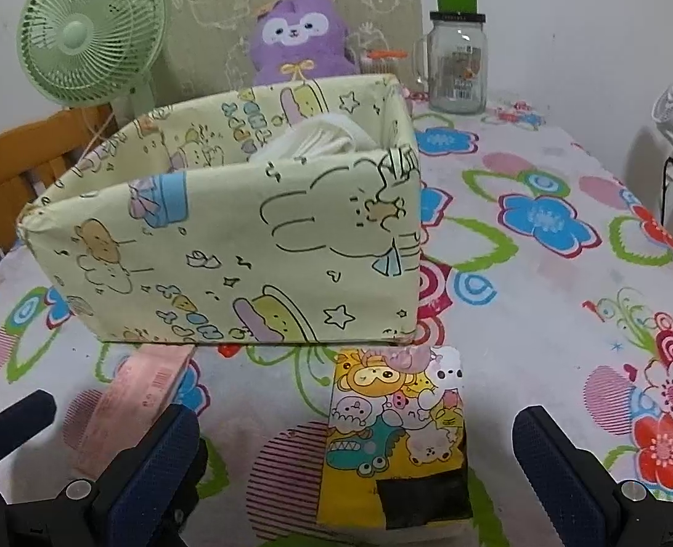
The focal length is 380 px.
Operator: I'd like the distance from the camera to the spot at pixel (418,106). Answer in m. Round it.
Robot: 0.50 m
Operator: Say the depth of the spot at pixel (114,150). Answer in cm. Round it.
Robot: 22 cm
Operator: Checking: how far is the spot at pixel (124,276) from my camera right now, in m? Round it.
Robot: 0.16 m
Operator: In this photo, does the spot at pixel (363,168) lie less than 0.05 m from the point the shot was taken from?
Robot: No
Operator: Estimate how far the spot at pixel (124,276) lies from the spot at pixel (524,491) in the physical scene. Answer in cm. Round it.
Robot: 20 cm
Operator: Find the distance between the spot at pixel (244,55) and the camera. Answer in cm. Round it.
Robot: 54 cm
